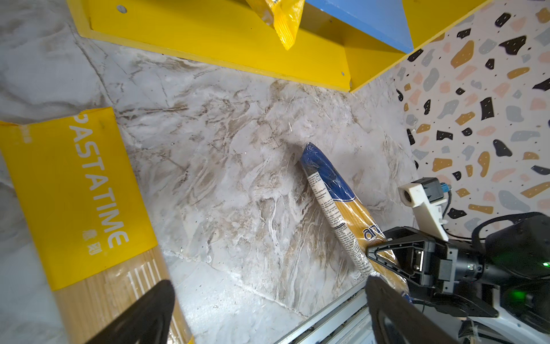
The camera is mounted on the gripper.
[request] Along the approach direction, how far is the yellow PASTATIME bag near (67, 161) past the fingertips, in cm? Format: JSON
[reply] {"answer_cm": 10.9}
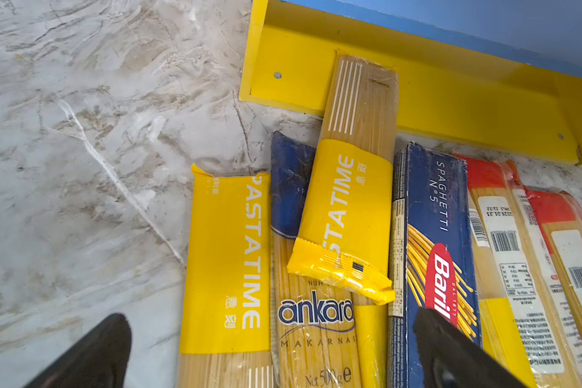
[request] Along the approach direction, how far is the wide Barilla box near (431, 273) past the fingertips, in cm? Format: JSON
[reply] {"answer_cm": 12.3}
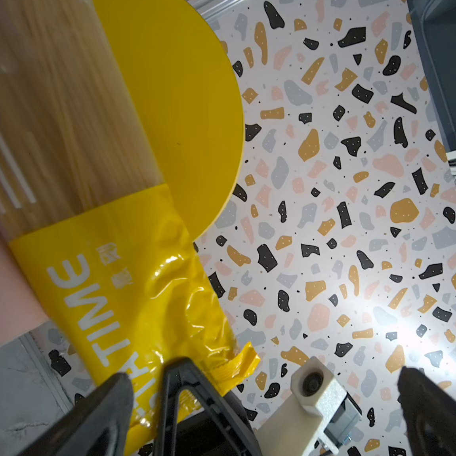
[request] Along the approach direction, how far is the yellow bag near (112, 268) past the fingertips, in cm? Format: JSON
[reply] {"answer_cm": 4.5}
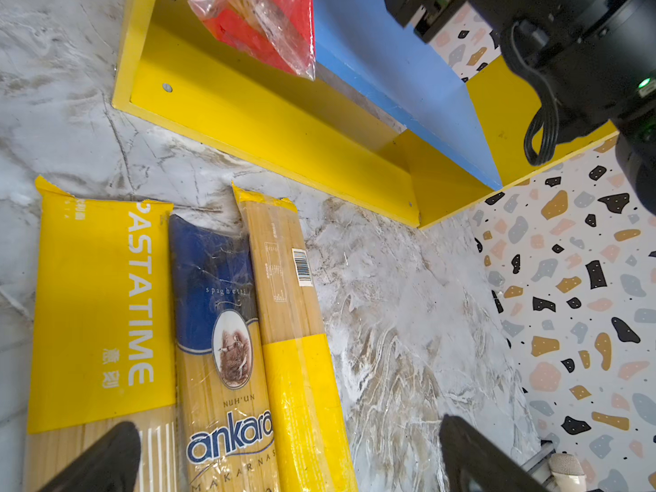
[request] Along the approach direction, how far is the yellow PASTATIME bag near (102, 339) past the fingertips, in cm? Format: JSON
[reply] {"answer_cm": 8.9}
